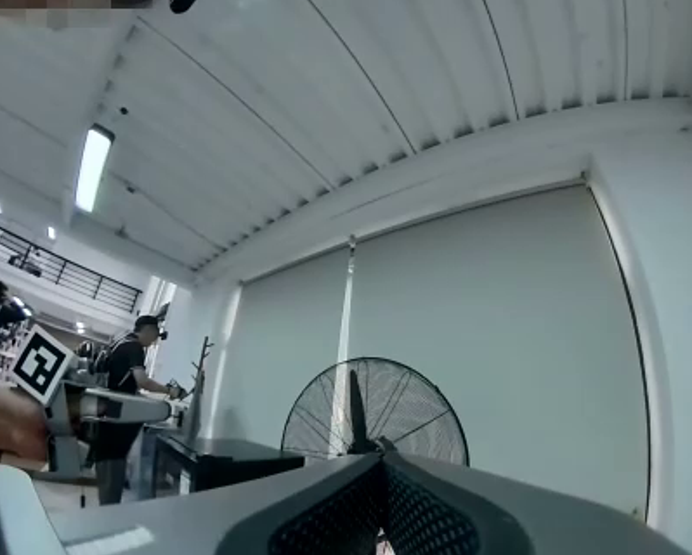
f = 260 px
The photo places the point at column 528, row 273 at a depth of 4.0 feet.
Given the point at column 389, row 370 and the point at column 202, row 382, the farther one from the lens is the point at column 202, row 382.
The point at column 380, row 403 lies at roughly 2.9 feet from the camera.
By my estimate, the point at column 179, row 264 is 12.0 feet from the camera.
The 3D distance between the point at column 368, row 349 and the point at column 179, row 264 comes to 10.9 feet.
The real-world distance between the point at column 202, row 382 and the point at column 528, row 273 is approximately 8.2 feet.
